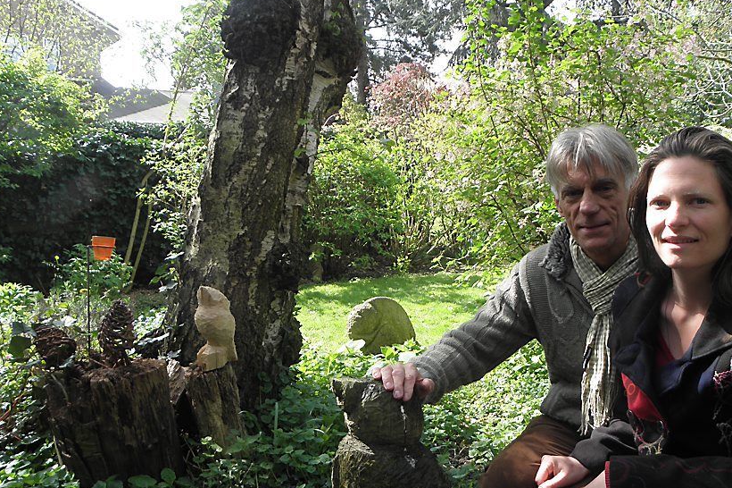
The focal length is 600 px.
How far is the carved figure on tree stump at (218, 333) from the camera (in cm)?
272.3
